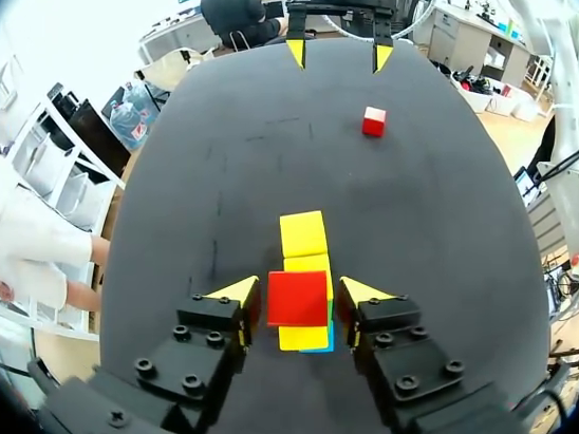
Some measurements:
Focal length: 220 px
**Question:** Reading the photo as a north-up map, which of the red cube located at (374,116) or the yellow cube located at (303,232) would you reach first when walking in from its northern edge?
**Answer:** The red cube.

**Question:** Suppose both were swapped for identical balls at the same spots. Which ball would appear larger, the yellow cube located at (303,232) or the red cube located at (374,116)?
**Answer:** The yellow cube.

**Question:** Taking image rows numbered from the bottom, is the row of the yellow cube located at (303,232) minus the row of the red cube located at (374,116) negative or positive?
**Answer:** Negative.

